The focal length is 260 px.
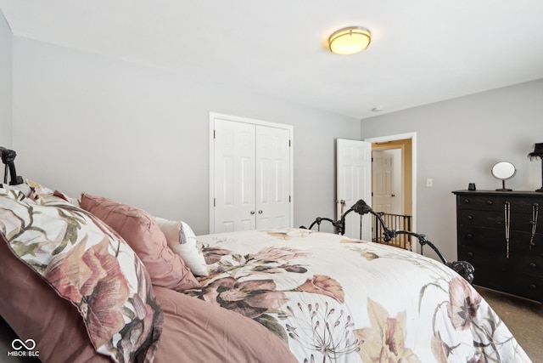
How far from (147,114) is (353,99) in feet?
8.81

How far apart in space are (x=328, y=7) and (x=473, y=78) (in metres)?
2.23

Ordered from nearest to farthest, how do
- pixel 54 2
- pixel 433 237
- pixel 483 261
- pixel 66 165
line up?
pixel 54 2, pixel 66 165, pixel 483 261, pixel 433 237

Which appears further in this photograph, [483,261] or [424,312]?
[483,261]

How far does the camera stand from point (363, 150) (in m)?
4.53

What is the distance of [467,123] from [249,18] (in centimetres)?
326

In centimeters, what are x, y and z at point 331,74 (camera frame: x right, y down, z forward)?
(66, -117, 285)

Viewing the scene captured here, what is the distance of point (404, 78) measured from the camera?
2.95 metres

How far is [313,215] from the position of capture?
13.1 feet

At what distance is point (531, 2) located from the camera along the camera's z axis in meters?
1.71

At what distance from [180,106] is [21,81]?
1.26m

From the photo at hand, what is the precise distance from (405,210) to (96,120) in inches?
236

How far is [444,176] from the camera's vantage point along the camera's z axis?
372 cm

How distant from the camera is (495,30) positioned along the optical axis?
6.58 feet

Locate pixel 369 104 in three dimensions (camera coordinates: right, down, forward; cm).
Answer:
(146, -115, 388)

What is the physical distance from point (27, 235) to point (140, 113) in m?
2.34

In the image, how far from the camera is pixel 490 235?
9.37 ft

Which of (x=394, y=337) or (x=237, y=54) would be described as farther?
(x=237, y=54)

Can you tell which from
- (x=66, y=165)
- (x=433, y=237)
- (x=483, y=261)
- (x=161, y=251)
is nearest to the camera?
(x=161, y=251)

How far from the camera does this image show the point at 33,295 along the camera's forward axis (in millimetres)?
532

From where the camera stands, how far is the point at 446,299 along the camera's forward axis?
1229 mm

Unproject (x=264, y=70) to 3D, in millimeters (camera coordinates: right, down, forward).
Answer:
(-76, -1175, 2746)
